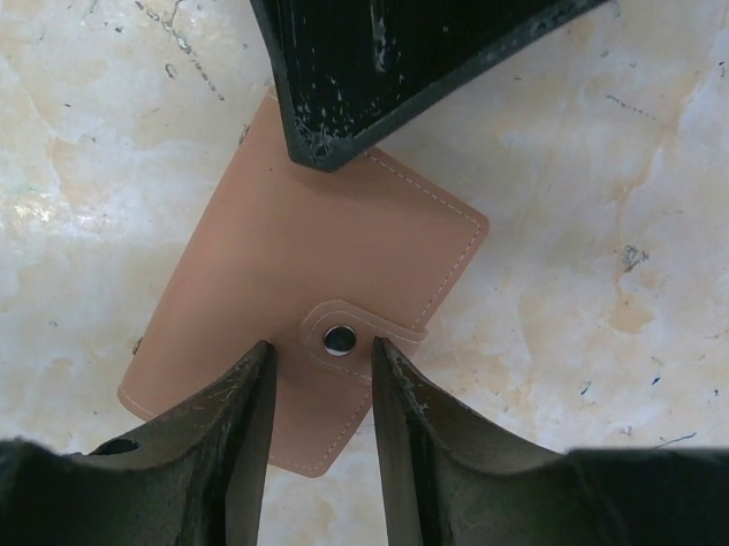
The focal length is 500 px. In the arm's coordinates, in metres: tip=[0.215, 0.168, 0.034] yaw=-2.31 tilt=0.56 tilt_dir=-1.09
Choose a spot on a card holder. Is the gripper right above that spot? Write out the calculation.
Card holder: at (327, 253)
Going straight down, the gripper lands at: (322, 347)
Offset right in the picture ≈ 0.002 m
Offset up in the picture ≈ 0.029 m
Picture right, in the arm's axes = (cos(yaw), sin(yaw)) = (cos(-2.31), sin(-2.31)) = (-0.674, -0.739)
Picture up, in the arm's axes = (-sin(yaw), cos(yaw)) = (0.739, -0.674)
Move = offset right · picture right + offset up · picture up = 0.002 · (-0.674, -0.739) + 0.029 · (0.739, -0.674) = (0.020, -0.021) m
Target = tip + move = (0.215, 0.168) + (0.020, -0.021) = (0.235, 0.147) m
Length of the move = √(0.020² + (-0.021)²) = 0.029 m
Lined up (within 0.02 m)? 0.029 ≥ 0.02, so no
